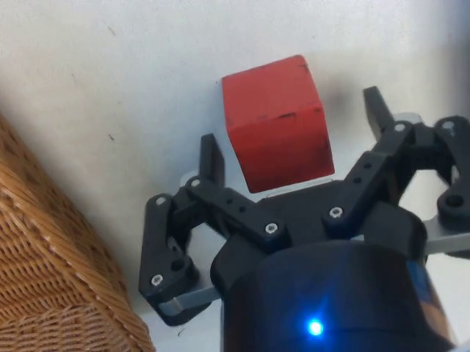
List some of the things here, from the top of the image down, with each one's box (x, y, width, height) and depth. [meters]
1. red cube: [222, 55, 112, 138], 0.218 m
2. brown wicker basket: [0, 116, 154, 236], 0.365 m

